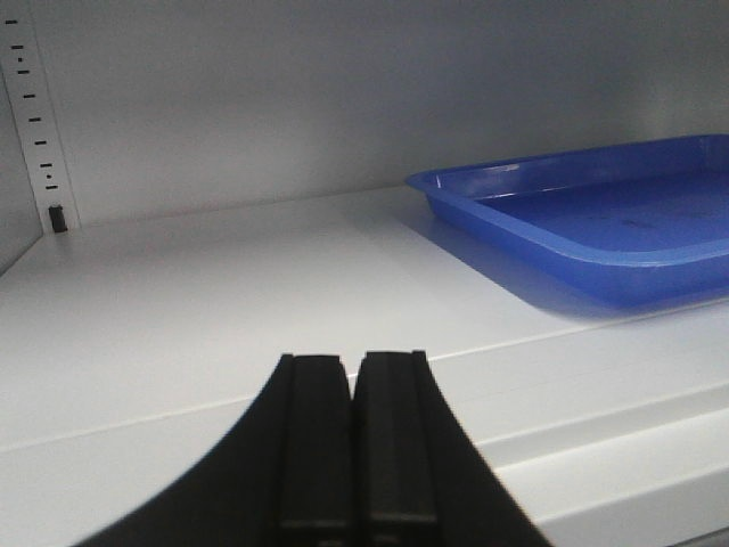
### what is distance of the surface at (441, 95) to the camera
The distance from the camera to the surface at (441, 95) comes out to 0.58 m.

### Estimate depth: the surface at (329, 370).
Along the camera's viewing axis, the surface at (329, 370) is 0.11 m out.

### Depth estimate for the surface at (599, 380), please.
The camera is separated from the surface at (599, 380) by 0.21 m.

